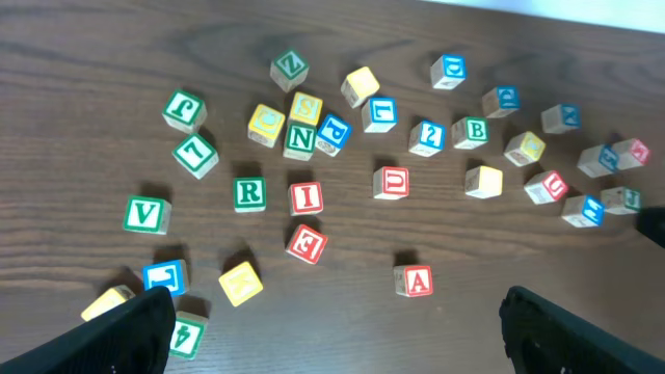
Q: So the gripper opens to 2 centimeters. Is the yellow cube at column 241, row 282 narrow enough for it? Write 1 for yes and 0 for no.
A: 0
Q: left or right: which way must the animal-picture cube at column 149, row 211 shift to be centred horizontally in the frame?
A: Right.
Q: The yellow cube at column 241, row 282 stays where it is. Does the animal-picture cube at column 149, row 211 need to move up or down in the image to get there?
A: Down.
